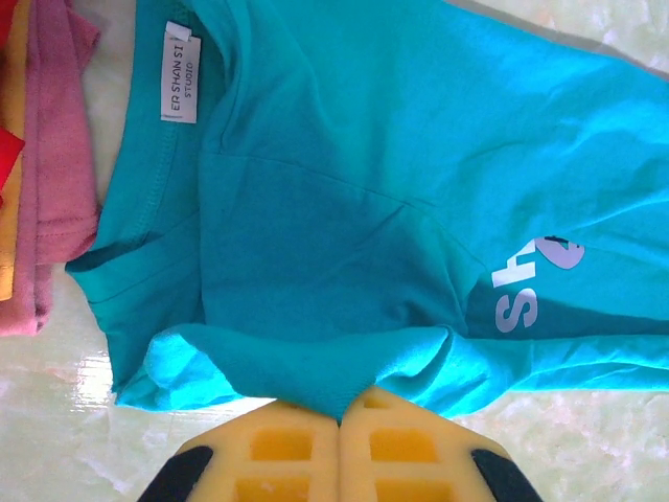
Question: What's the as-the-crow-flies distance from the white lettering near <517, 298> to the collar label near <180, 73> in centimetres?
Answer: 23.5 cm.

Question: Quick sanity check: the teal cloth near <345, 403> more than 6 cm out from the camera? Write 1 for yes and 0 for no.
Answer: 1

Question: closest to cam between the collar label near <180, 73> and the white lettering near <517, 298>?
Answer: The collar label.

Question: Find which of the spot at pixel <123, 174> and the spot at pixel <407, 241> lies farther from the camera.
Answer: The spot at pixel <407, 241>.

